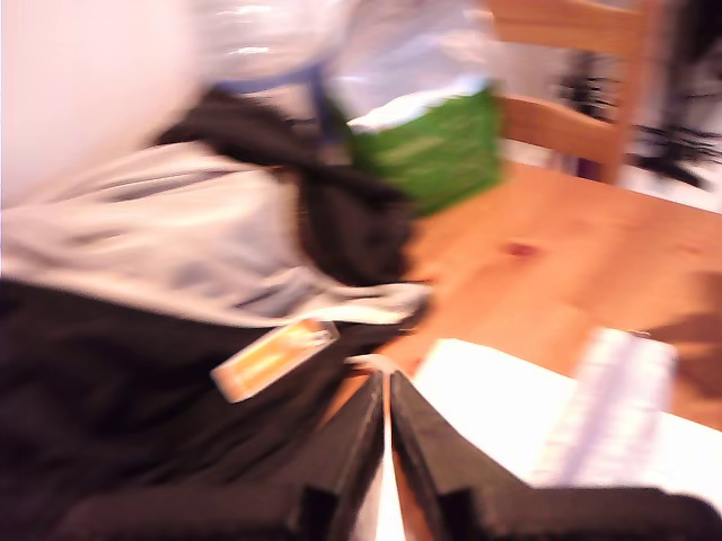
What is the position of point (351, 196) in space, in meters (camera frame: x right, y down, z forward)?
(-0.017, -0.080, 0.508)

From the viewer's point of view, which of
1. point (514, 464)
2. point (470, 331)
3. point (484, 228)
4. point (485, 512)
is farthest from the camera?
point (484, 228)

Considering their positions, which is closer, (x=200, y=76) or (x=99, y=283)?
(x=99, y=283)

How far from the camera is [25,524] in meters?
0.32

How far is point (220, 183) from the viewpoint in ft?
1.55

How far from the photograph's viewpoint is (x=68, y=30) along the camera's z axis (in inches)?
19.12

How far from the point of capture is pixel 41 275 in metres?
0.36

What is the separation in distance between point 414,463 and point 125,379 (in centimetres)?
35.5

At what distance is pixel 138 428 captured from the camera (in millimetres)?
403

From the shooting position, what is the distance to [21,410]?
0.33 meters

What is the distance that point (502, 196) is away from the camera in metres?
0.62

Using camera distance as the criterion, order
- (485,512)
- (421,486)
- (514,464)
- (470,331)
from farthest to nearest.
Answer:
(470,331) > (514,464) > (421,486) > (485,512)

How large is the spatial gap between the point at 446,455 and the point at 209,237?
37.9 cm

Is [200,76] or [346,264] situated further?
[200,76]

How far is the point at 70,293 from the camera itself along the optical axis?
14.54 inches

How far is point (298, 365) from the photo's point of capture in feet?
1.50

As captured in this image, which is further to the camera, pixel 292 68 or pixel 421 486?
pixel 292 68

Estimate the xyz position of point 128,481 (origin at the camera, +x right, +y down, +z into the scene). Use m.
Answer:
(-0.168, 0.144, 0.359)

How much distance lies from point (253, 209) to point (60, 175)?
0.22m

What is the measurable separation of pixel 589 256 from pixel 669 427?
0.20m

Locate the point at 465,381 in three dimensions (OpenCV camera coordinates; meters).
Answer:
(0.080, 0.087, 0.422)

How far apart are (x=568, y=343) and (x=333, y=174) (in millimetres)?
267

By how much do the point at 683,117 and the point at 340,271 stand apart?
1.03 meters
